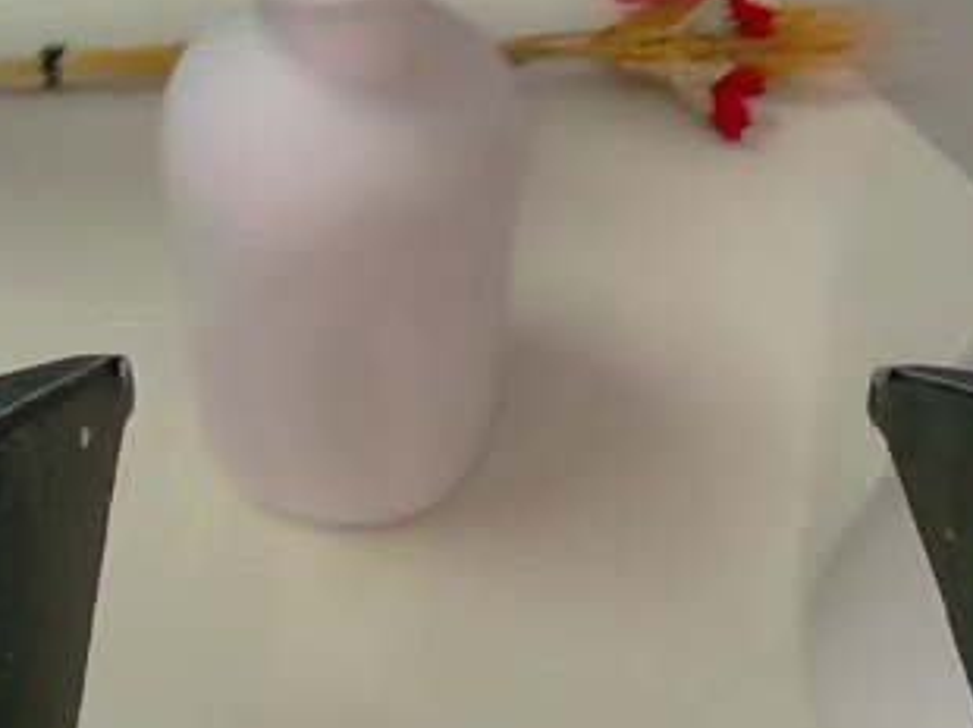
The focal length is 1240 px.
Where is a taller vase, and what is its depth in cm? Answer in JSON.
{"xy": [346, 120], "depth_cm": 23.0}
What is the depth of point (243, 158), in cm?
23.8
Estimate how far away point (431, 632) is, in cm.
28.4
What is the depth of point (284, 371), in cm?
26.5
